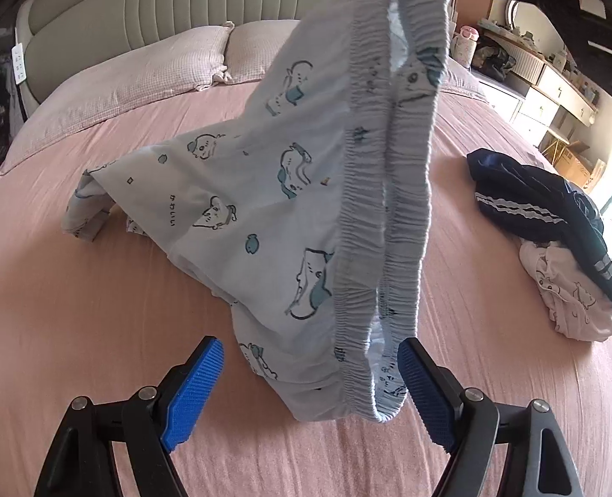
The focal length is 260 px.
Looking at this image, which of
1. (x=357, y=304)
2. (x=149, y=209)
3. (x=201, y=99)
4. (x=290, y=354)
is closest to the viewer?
(x=357, y=304)

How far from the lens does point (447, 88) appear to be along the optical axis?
485mm

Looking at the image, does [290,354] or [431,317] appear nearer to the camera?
[290,354]

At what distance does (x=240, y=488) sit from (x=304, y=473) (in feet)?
0.129

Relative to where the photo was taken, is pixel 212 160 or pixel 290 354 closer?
pixel 290 354

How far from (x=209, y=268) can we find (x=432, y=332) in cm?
15.5

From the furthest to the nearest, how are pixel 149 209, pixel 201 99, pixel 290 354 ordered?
pixel 201 99
pixel 149 209
pixel 290 354

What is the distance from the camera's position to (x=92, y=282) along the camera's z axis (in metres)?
0.169

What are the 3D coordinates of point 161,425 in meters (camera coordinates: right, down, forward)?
(-0.041, 0.048, 0.053)

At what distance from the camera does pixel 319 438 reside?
0.123 meters

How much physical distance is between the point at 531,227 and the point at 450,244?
122 mm

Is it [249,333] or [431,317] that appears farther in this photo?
[431,317]

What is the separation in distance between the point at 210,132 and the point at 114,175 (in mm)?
76

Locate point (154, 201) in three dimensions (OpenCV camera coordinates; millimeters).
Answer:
(-102, -33, 155)

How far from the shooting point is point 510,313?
174mm

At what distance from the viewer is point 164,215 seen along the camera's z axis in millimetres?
159

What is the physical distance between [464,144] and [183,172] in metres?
0.390

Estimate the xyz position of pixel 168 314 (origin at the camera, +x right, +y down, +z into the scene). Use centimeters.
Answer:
(-9.6, 4.4, 16.1)

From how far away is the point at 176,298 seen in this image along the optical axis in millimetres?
168

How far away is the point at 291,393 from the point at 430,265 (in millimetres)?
148

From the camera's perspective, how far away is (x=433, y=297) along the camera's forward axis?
18.1 centimetres

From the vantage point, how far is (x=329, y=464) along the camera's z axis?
0.373 feet

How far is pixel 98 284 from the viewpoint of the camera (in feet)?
0.553
